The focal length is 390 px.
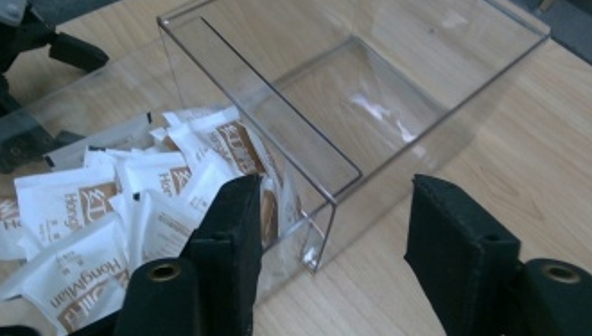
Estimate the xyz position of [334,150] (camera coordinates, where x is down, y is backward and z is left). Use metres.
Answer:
(-0.009, -0.195, -0.019)

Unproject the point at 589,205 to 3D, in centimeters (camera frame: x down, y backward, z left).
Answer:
(3.0, -30.5, -23.5)

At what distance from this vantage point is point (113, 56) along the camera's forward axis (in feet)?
1.200

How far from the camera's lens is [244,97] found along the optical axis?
0.674 feet

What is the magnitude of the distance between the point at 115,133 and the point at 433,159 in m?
0.212

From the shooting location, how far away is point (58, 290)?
18.6cm

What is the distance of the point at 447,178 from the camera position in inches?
12.31

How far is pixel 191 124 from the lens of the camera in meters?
0.261

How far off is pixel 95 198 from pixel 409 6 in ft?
0.891

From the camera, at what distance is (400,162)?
7.91 inches

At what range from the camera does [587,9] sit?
4.541 ft

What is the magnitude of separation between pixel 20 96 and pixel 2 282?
203 millimetres

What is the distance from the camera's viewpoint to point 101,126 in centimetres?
26.8

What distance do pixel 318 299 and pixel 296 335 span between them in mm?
27

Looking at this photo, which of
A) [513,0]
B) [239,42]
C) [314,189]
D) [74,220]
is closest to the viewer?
[314,189]

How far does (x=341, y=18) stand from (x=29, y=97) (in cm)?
27.8

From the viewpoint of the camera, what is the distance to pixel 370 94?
354 millimetres

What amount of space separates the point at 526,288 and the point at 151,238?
0.568ft

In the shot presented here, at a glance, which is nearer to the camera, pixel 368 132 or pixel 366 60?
pixel 368 132

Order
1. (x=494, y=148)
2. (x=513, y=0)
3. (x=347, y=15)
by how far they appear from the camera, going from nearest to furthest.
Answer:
(x=494, y=148), (x=347, y=15), (x=513, y=0)

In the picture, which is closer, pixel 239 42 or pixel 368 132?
pixel 239 42

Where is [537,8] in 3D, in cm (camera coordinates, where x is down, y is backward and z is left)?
(-55.6, -134.8, -83.9)

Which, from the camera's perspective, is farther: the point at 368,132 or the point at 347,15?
the point at 347,15
